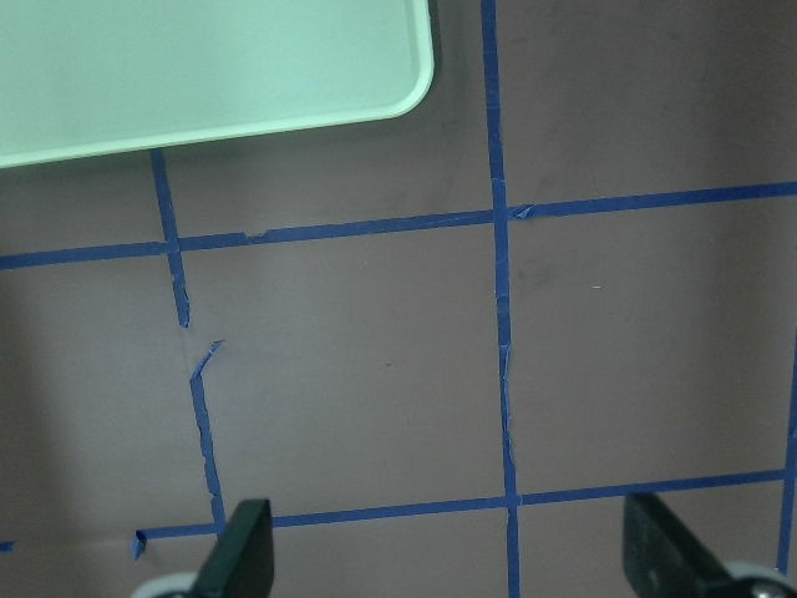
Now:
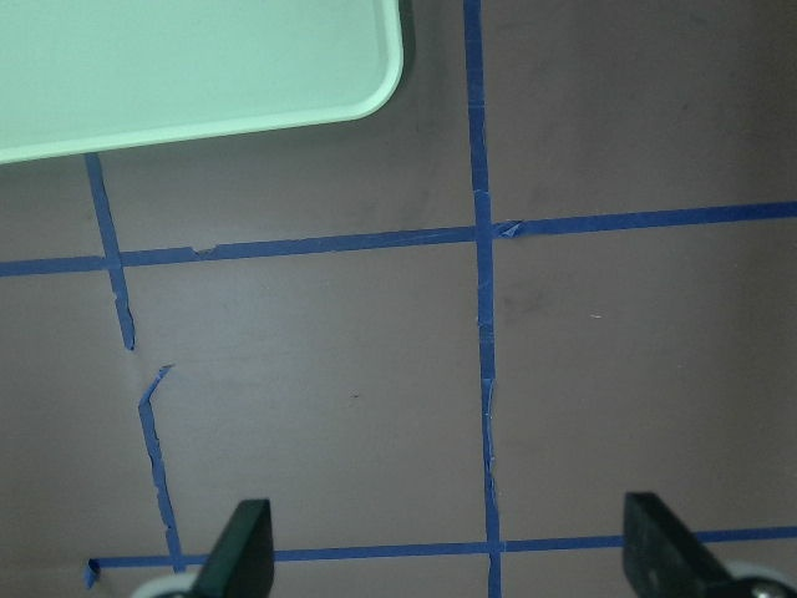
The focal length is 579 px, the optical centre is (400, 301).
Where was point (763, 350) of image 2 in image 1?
[737, 313]
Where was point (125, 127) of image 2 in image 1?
[188, 126]
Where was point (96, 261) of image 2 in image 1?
[156, 246]
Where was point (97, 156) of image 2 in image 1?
[161, 151]
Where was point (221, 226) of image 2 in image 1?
[271, 213]
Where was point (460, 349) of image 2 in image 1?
[480, 319]
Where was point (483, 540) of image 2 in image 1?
[502, 494]
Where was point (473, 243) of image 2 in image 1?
[491, 224]
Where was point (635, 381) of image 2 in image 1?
[631, 344]
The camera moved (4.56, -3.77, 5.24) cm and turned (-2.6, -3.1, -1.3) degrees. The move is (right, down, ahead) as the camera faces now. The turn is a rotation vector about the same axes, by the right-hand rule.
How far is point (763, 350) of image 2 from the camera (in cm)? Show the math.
In image 1: (737, 313)
Lens distortion: small
With the camera's turn undone = (737, 313) rotated by (2.6, 3.1, 1.3) degrees = (780, 295)
Disparity in y = 295 − 350 = -55 px
Pixels from centre = 295 − 301 = -6 px
Depth = (focal length × move down − pixels from centre × move ahead) / disparity = (579 × (-3.77) − (-6) × 5.24) / (-55) = (-2182.83 − (-31.44)) / (-55) = -2151.39 / (-55) = 39.1 cm
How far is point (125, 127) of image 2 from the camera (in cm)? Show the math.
In image 1: (188, 126)
Lens distortion: small
With the camera's turn undone = (188, 126) rotated by (2.6, 3.1, 1.3) degrees = (224, 96)
Disparity in x = 224 − 125 = 99 px
Pixels from centre = 224 − 400 = -176 px
Depth = (focal length × move right − pixels from centre × move ahead) / disparity = (579 × 4.56 − (-176) × 5.24) / 99 = (2640.24 − (-922.24)) / 99 = 3562.48 / 99 = 36.0 cm
